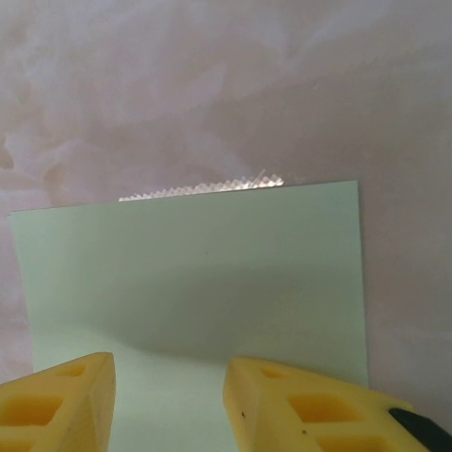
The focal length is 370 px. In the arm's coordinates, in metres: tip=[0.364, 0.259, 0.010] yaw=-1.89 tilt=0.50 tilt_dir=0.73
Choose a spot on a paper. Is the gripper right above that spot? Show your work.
Paper: pixel (179, 284)
Going straight down, the gripper lands at: (182, 362)
Gap right in the image ≈ -0.001 m
Gap up in the image ≈ 0.022 m
Image right, in the arm's axes = (cos(yaw), sin(yaw)) = (cos(-1.89), sin(-1.89)) = (-0.314, -0.949)
Image up, in the arm's axes = (-sin(yaw), cos(yaw)) = (0.949, -0.314)
Move = gap right × image right + gap up × image up = -0.001 × (-0.314, -0.949) + 0.022 × (0.949, -0.314) = (0.021, -0.006) m
Target = tip + move = (0.364, 0.259) + (0.021, -0.006) = (0.385, 0.253) m
Distance to move = √(0.021² + (-0.006)²) = 0.022 m
Lined up (within 0.02 m)? 0.022 ≥ 0.02, so no
